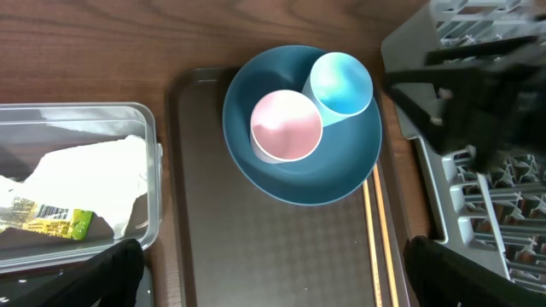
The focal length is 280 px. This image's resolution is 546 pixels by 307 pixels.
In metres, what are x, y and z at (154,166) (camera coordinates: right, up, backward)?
(-0.110, -0.011, -0.253)

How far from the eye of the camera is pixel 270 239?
1.138ft

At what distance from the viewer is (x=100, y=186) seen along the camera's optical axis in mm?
298

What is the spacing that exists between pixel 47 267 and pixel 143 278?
91mm

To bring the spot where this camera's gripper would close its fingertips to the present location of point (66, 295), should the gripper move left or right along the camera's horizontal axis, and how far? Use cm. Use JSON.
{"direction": "left", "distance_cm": 4.6}

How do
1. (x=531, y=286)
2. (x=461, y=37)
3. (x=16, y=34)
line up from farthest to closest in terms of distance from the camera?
(x=461, y=37), (x=531, y=286), (x=16, y=34)

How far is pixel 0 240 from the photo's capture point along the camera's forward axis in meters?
0.284

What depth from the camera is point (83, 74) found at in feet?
1.110

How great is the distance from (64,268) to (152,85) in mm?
224

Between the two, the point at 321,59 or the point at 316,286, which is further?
the point at 316,286

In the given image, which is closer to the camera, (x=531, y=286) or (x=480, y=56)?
(x=480, y=56)

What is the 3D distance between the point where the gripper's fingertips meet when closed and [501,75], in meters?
0.177

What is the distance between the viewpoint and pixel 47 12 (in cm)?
34.3

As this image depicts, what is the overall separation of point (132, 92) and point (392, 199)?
37.5 centimetres

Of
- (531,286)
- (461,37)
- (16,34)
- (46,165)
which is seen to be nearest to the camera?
(46,165)

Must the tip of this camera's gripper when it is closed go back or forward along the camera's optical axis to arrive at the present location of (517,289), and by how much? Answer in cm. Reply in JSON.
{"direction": "back", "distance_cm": 3.5}

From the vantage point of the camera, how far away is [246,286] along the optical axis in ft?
1.084

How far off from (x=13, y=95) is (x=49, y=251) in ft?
0.605

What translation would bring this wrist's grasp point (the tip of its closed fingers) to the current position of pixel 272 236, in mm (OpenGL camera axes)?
(-2, -70, -253)

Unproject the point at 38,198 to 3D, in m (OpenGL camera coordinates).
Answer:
(-0.243, -0.045, -0.282)

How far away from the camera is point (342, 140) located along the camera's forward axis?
0.385 m

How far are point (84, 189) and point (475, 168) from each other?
358mm

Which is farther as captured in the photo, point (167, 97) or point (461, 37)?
point (461, 37)

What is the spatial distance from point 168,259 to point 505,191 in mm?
470

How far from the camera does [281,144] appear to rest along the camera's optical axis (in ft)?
1.037

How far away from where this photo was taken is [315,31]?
423 mm

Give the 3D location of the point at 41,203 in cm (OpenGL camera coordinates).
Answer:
(-24.0, -5.0, -28.1)
